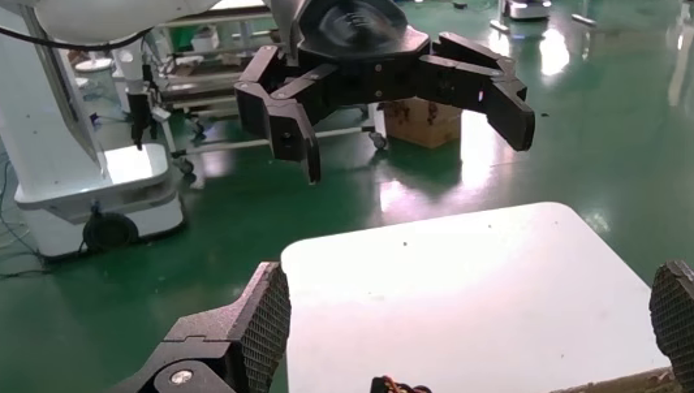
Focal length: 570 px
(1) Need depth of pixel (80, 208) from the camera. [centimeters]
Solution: Around 208.8 cm.
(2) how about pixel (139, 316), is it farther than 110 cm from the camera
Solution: Yep.
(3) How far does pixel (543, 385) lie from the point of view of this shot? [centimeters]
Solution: Around 67.5 cm.
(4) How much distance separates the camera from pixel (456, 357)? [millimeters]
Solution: Around 739 mm.
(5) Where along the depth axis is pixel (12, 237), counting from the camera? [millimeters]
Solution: Around 2337 mm.
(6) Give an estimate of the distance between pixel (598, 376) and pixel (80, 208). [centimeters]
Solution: Around 187.6 cm.
